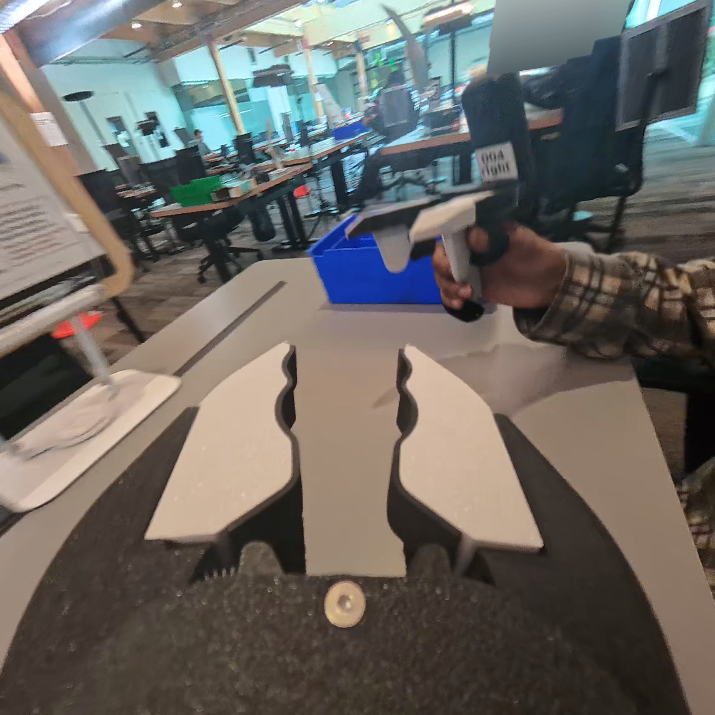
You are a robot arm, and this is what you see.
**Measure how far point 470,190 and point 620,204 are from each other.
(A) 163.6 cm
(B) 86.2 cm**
(A)

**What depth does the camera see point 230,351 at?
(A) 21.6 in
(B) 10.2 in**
(A)

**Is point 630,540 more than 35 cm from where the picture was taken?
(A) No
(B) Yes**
(A)

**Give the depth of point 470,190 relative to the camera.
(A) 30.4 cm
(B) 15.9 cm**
(A)

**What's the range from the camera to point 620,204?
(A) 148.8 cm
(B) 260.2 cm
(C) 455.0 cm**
(A)

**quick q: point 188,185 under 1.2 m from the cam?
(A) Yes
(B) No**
(B)

